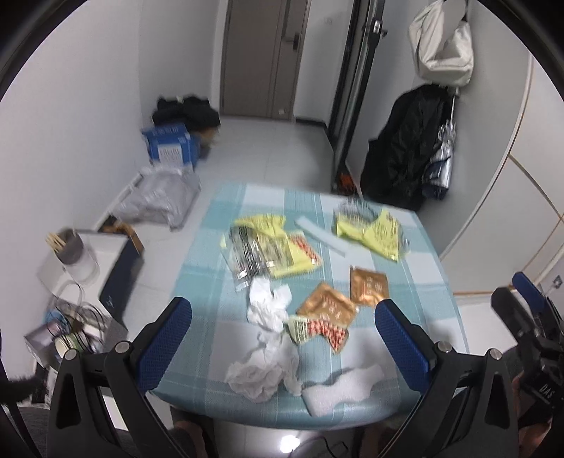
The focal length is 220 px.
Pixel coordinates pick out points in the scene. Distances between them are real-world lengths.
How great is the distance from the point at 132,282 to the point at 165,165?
74.2cm

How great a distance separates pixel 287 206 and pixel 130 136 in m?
1.043

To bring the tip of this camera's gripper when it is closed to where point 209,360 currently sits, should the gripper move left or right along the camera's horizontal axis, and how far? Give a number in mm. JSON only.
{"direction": "left", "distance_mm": 78}

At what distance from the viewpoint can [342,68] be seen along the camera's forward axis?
4.990 feet

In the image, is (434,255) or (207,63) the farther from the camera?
(207,63)

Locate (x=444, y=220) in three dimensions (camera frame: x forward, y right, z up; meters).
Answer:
(0.477, 0.453, 0.055)

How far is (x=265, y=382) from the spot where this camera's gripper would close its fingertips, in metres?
0.124

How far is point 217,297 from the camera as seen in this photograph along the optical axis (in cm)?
25.5

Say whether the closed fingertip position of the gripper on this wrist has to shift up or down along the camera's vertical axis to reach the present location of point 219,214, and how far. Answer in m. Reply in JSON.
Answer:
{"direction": "up", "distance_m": 0.079}

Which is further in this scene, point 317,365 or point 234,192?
point 234,192

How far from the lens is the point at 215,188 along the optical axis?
1.133 metres

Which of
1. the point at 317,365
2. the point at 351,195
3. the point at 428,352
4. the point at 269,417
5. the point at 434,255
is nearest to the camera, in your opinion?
the point at 428,352

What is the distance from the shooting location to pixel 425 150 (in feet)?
1.470

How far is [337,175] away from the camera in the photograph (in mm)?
1133

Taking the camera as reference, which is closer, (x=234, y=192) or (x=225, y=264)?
(x=225, y=264)

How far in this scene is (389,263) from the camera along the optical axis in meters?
0.329

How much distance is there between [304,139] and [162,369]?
80.12 inches

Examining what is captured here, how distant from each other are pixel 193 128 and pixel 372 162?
3.165ft

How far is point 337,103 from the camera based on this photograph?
1806 mm

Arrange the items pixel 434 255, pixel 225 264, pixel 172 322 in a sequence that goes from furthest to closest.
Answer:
pixel 434 255
pixel 225 264
pixel 172 322

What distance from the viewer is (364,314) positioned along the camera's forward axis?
26.3 centimetres

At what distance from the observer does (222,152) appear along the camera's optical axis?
57.60 inches

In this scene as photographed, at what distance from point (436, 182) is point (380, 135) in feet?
1.015

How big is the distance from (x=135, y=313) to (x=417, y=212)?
3.314 ft

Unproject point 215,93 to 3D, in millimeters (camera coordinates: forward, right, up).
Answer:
(1947, -738, 1652)

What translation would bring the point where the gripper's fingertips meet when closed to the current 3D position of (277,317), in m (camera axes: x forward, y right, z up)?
(0.103, -0.004, -0.052)

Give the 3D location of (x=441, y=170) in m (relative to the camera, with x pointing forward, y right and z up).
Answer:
(0.423, 0.410, 0.179)
